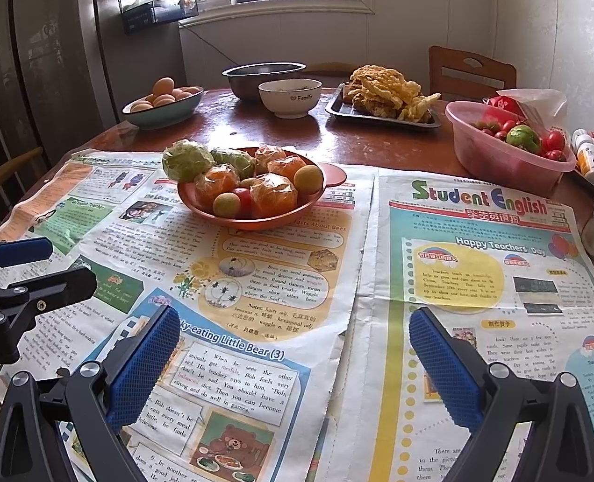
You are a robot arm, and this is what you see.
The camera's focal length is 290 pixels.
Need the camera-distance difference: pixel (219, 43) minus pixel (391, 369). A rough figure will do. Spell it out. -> Nine hundred thirty-two millimetres.
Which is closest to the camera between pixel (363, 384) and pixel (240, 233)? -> Pixel (363, 384).
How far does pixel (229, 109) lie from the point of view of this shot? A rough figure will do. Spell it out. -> Five hundred fifty-three millimetres.
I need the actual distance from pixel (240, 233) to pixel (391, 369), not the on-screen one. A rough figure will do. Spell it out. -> One hundred sixty-nine millimetres.
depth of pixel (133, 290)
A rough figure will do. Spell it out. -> Two hundred five millimetres.
